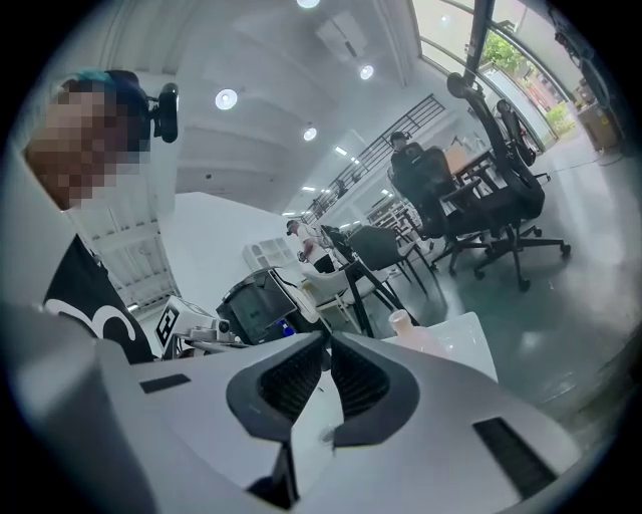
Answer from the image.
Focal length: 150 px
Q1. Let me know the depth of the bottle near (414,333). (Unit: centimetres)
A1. That's 18.6cm.

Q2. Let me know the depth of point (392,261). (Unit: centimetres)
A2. That's 123.4cm.

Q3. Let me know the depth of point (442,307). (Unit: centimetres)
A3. That's 90.8cm.

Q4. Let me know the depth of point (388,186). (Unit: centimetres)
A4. That's 567.8cm.

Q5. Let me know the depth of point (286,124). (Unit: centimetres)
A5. That's 463.4cm.

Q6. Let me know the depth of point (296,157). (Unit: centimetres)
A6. That's 604.2cm.

